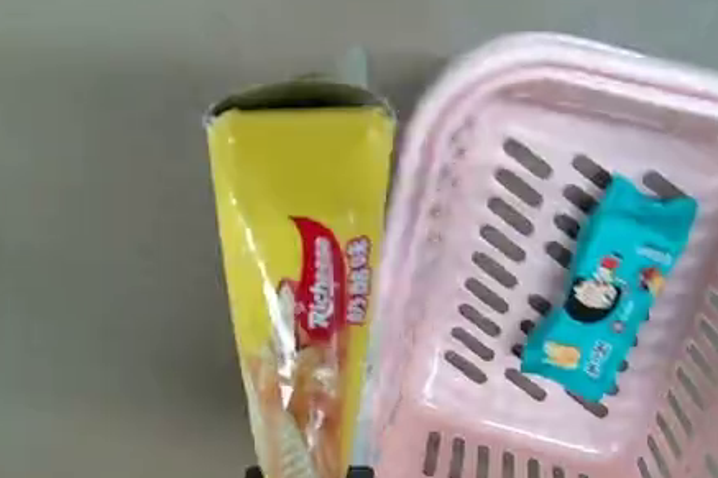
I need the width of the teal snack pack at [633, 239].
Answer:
~4.9 cm.
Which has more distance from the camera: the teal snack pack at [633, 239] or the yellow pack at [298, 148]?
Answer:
The teal snack pack.
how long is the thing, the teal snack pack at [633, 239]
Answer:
~12.0 cm.
